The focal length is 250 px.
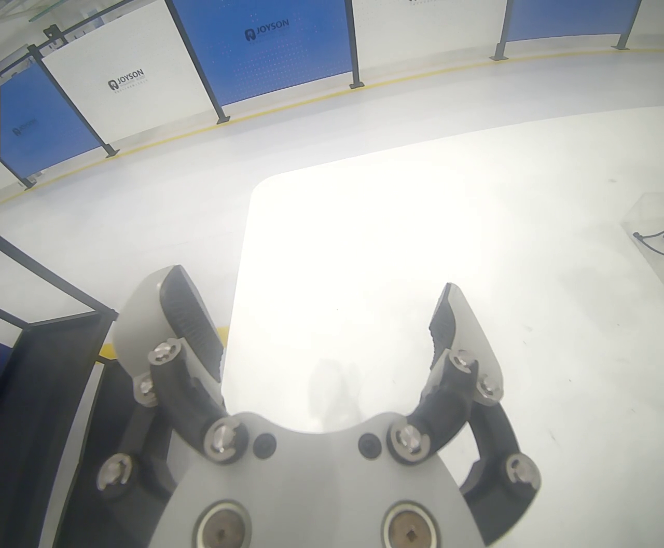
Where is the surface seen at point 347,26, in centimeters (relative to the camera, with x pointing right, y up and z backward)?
(22.1, 222.2, -210.8)

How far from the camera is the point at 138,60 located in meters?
2.05

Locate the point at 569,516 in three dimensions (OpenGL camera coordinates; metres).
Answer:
(0.167, -0.164, -0.141)

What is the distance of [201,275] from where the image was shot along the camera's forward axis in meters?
1.39

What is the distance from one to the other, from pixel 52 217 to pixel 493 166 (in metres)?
3.44

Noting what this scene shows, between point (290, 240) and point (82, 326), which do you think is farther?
point (82, 326)

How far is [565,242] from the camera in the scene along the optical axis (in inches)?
10.48

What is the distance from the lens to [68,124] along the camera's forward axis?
2348 millimetres

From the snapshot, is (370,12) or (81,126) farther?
(81,126)

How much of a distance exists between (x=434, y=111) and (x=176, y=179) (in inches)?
86.12

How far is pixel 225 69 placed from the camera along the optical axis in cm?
226.1

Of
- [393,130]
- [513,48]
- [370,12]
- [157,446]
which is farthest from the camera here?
[513,48]

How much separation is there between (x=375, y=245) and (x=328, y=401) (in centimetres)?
19.2

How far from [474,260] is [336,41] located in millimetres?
2865

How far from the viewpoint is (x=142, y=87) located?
2.22 m

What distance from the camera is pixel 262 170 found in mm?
1869

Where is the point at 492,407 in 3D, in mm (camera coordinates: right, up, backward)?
(56, -44, -79)

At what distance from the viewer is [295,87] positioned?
2.47 metres

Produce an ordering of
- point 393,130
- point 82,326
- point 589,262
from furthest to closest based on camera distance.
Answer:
point 393,130 > point 82,326 > point 589,262

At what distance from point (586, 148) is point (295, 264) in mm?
474

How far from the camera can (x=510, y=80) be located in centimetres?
198.4

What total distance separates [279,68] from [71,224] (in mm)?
2380

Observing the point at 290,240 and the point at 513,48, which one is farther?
the point at 513,48
